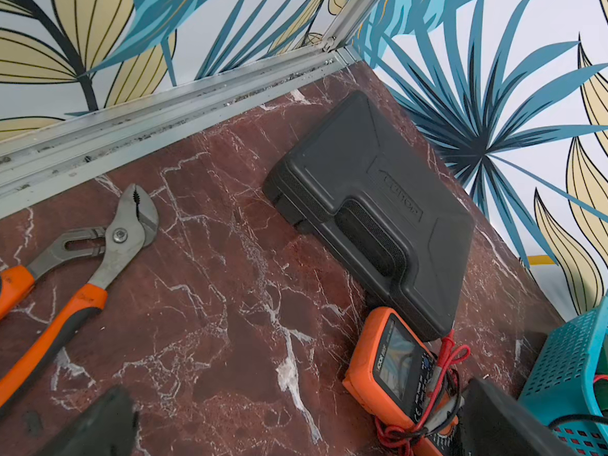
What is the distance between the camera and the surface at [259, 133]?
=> approx. 396 mm
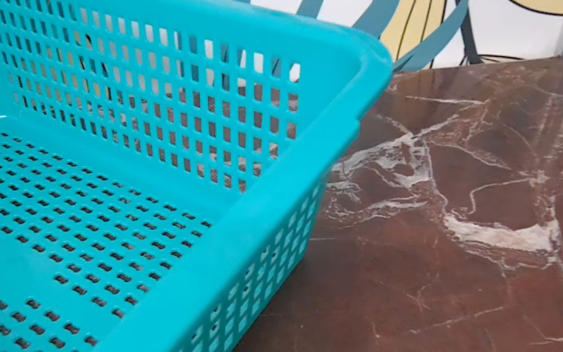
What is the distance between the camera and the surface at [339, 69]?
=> approx. 224 mm
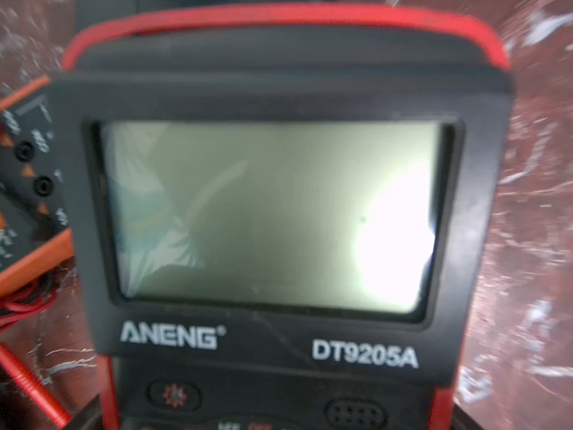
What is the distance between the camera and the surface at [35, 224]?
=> approx. 132 mm
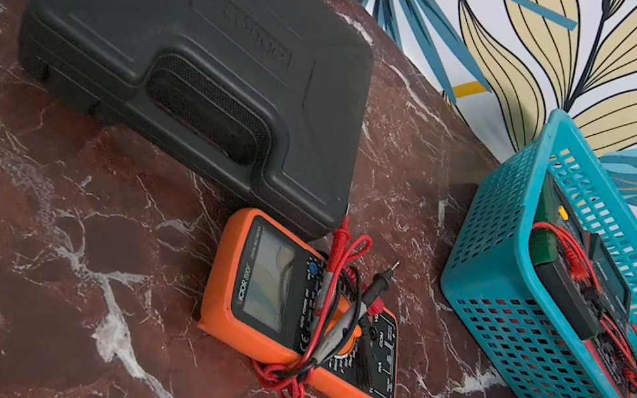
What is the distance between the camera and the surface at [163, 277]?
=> approx. 274 mm
